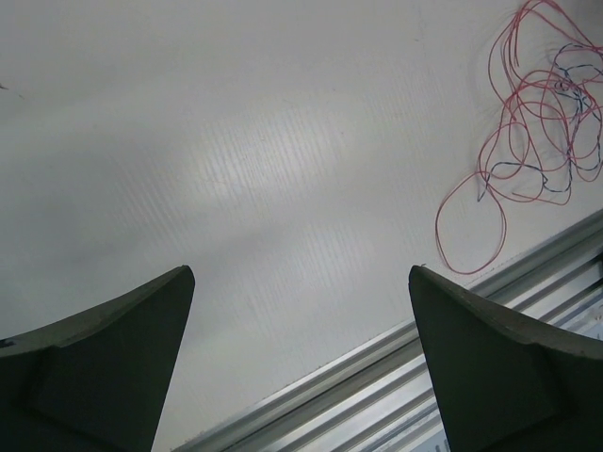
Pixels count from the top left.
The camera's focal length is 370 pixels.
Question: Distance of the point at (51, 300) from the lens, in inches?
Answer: 9 inches.

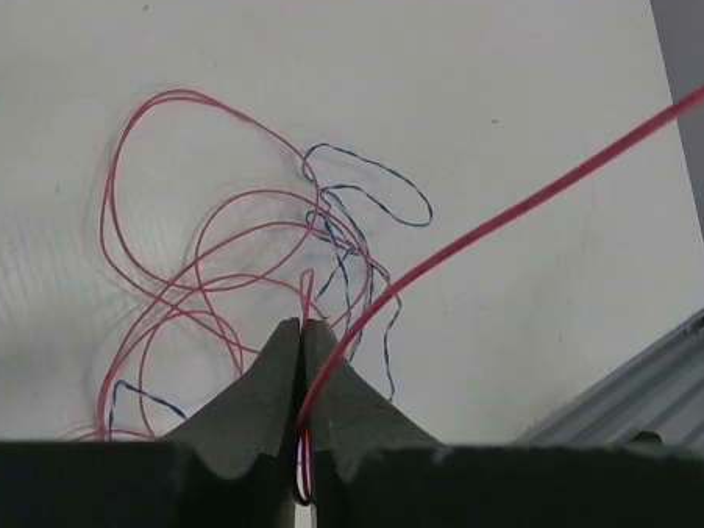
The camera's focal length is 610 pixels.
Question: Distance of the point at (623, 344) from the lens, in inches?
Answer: 17 inches.

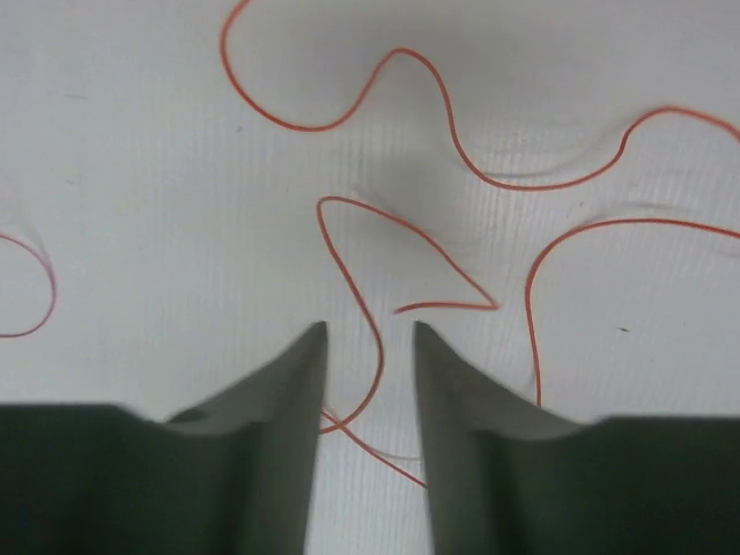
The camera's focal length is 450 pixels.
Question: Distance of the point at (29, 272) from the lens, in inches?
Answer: 10 inches.

